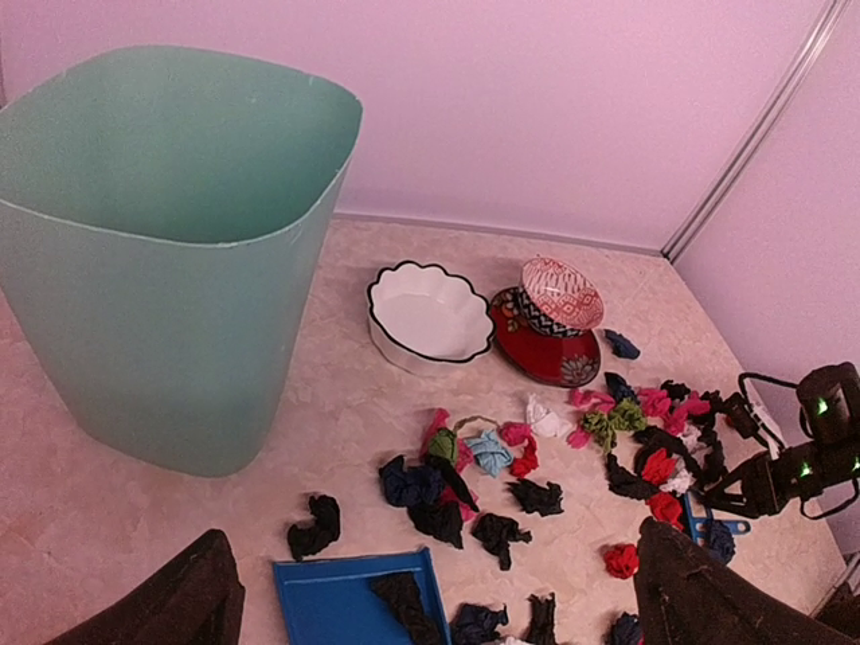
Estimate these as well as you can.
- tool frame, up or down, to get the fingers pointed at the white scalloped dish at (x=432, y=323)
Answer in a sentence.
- Shift down.
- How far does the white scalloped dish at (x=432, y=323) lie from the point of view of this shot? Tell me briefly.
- Maybe 534mm.
